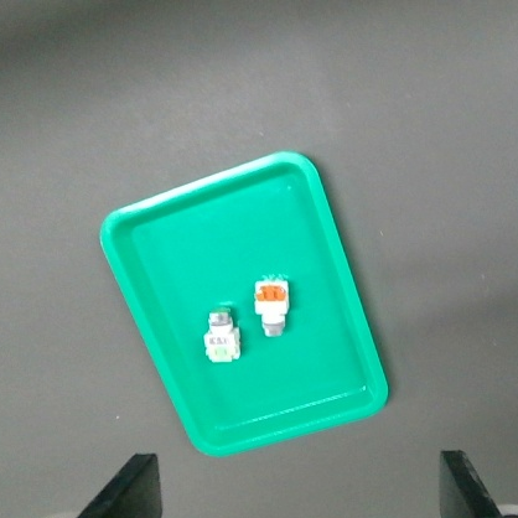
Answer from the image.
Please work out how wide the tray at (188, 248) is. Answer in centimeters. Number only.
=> 26.3
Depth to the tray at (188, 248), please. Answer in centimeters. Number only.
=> 57.5
